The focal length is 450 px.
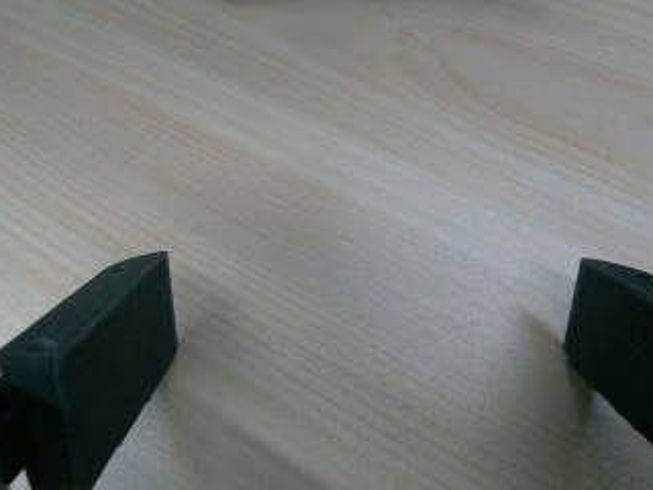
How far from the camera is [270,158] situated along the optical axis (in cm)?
13.3

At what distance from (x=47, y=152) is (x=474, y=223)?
0.418 feet

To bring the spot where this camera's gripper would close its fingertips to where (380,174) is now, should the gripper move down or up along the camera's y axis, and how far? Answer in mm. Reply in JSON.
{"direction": "up", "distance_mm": 27}

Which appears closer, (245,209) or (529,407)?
(529,407)

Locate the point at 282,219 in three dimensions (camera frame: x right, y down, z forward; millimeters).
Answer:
(-12, -7, 122)

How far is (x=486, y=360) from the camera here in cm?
10.3

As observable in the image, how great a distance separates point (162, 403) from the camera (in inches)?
3.86

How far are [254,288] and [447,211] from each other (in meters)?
0.057

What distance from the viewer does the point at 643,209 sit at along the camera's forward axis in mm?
124

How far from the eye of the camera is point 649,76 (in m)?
0.151

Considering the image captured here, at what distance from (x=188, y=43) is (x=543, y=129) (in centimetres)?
12.5

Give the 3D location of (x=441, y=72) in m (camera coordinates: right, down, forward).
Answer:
(0.039, -0.059, 0.151)

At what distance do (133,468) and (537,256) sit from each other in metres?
0.108

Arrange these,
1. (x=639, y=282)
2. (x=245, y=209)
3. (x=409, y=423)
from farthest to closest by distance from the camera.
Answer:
(x=245, y=209), (x=409, y=423), (x=639, y=282)

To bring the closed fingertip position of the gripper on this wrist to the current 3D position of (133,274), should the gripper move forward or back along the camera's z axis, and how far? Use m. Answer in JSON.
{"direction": "back", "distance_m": 0.038}

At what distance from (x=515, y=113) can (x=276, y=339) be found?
104 mm

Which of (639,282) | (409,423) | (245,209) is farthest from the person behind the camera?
(245,209)

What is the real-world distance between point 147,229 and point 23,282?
1.29 inches

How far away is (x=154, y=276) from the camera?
0.253ft

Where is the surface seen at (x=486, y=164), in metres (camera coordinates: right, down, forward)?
(0.048, -0.024, 0.131)

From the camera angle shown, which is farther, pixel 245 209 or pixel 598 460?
pixel 245 209

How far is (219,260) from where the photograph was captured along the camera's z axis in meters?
0.116

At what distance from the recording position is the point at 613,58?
0.156 meters

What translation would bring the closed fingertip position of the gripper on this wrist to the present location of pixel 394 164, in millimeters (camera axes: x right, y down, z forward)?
(11, -30, 19)

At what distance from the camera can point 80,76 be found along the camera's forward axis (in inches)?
5.91

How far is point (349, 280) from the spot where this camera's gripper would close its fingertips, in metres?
0.004
